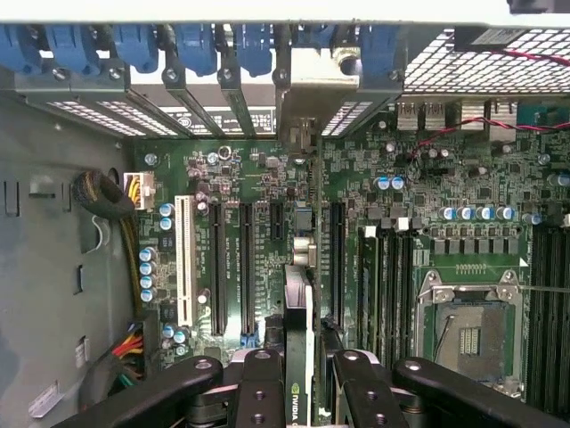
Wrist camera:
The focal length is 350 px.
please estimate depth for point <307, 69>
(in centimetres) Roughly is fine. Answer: I'd say 12 cm.
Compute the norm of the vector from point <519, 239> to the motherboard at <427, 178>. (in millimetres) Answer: I'd say 80 mm.
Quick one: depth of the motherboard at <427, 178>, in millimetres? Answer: Around 241 mm.
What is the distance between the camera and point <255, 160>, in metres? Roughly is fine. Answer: 0.24 m or so.
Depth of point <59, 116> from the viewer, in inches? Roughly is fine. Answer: The depth is 6 in.
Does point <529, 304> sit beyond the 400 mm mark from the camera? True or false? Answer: False.
